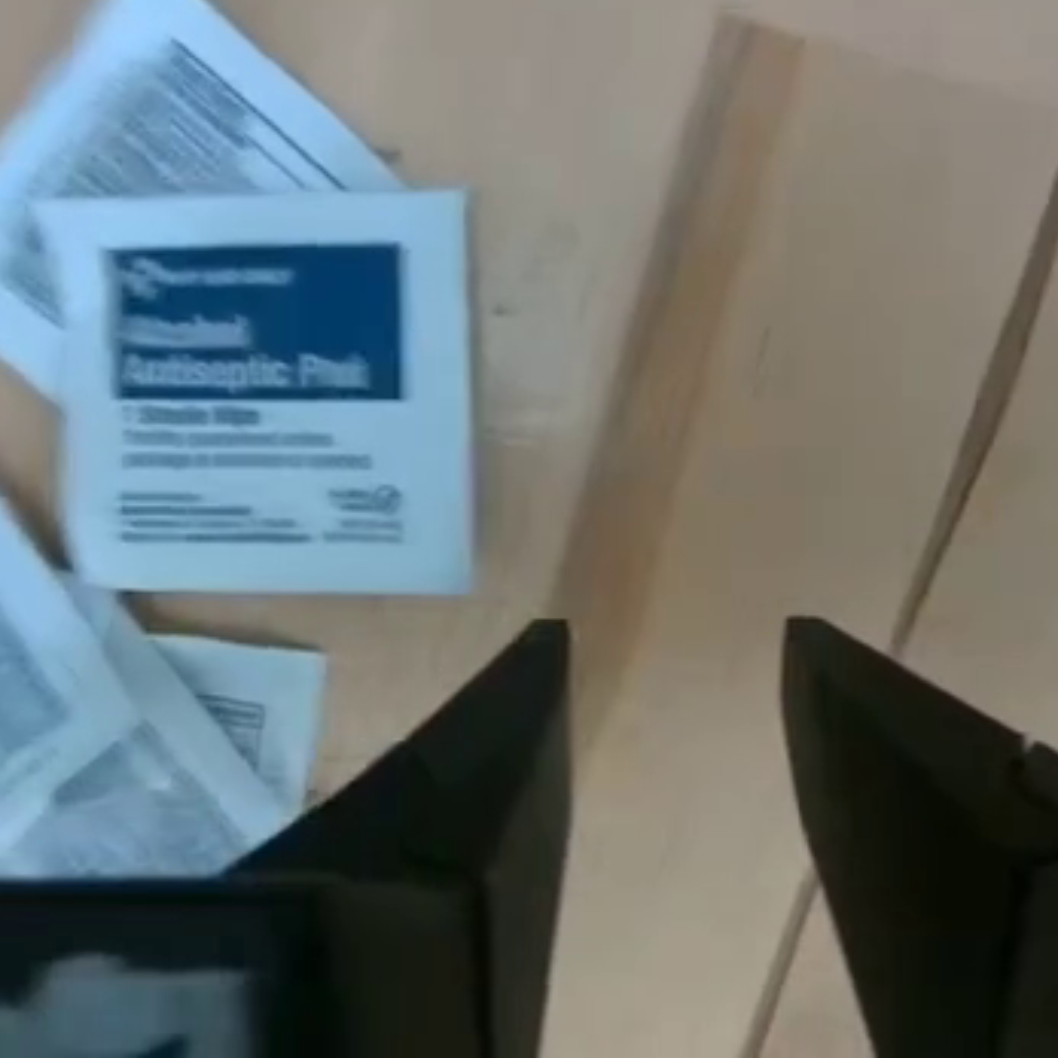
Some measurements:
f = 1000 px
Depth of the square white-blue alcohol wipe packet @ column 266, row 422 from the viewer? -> Estimated at 12.3 centimeters.
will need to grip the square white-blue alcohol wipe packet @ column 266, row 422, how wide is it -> I'd put it at 5.1 centimeters.
